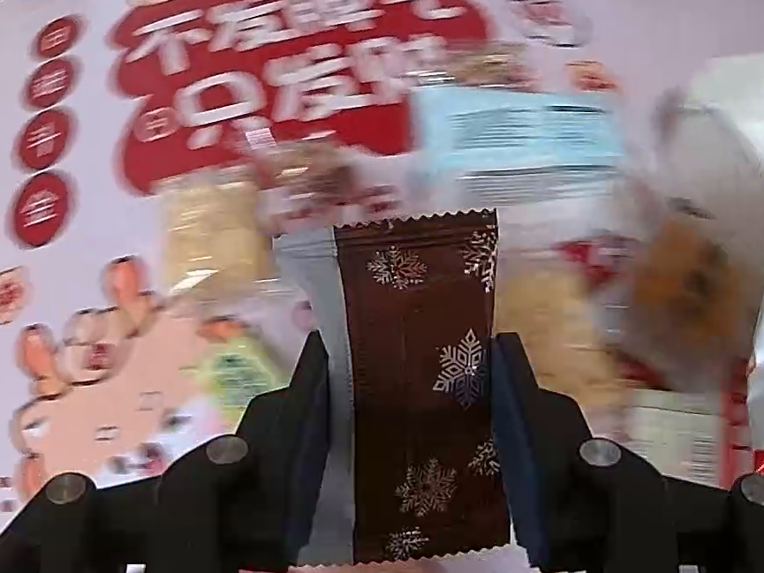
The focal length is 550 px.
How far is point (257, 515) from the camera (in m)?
0.07
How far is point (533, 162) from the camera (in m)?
0.34
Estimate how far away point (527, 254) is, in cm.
33.0
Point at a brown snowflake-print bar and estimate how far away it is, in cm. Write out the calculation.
Location: (415, 282)
Opposite edges: (353, 391), (485, 383)
Size in pixels = sqrt((485 - 353)^2 + (391 - 383)^2) = 132 px
Actual size ≈ 2.8 cm
Depth = focal length * actual size / size in pixels = 550 * 2.8 / 132 = 11.7 cm
